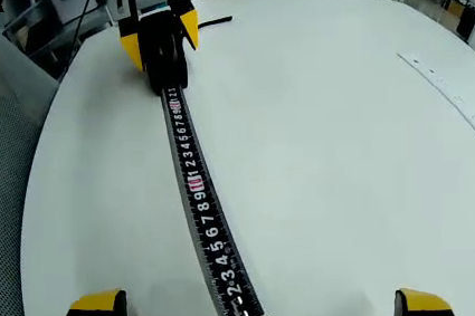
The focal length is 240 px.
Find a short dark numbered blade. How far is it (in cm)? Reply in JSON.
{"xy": [229, 286], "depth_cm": 12.8}
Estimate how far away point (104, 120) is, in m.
0.220
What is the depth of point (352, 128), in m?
0.212
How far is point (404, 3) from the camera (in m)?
0.664
